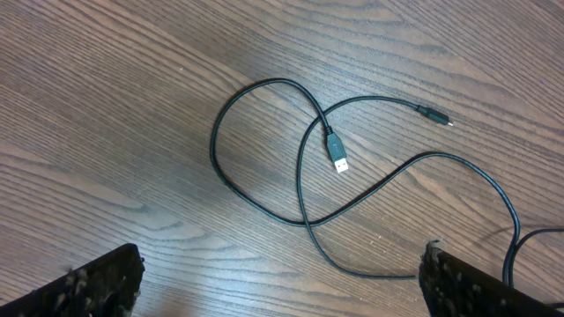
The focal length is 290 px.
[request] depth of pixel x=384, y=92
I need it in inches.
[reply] 11.4 inches.
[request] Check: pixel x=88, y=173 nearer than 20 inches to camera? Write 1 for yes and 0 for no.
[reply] 1
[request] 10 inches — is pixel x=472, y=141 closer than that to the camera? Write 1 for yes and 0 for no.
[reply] 0
